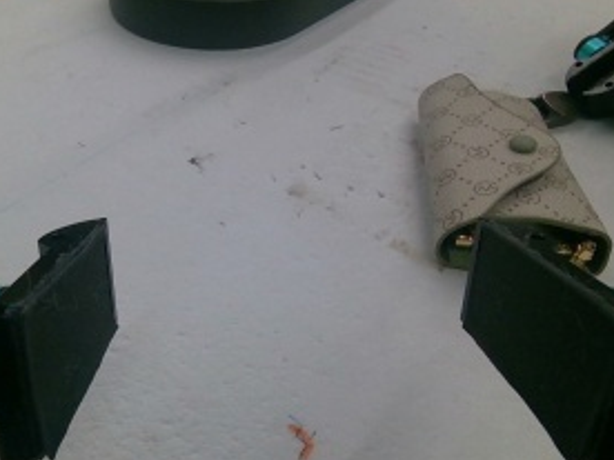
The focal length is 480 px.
The dark tray at (x=243, y=10) — depth?
A) 29.8 cm
B) 12.9 cm
C) 8.5 cm
D) 19.6 cm
=> A) 29.8 cm
At what distance from the camera does the spot at pixel (x=343, y=403) appear?
A) 15.3 cm
B) 23.5 cm
=> A) 15.3 cm
Pick the nearer of the spot at pixel (x=116, y=183) and the spot at pixel (x=172, y=10).
A) the spot at pixel (x=116, y=183)
B) the spot at pixel (x=172, y=10)
=> A) the spot at pixel (x=116, y=183)
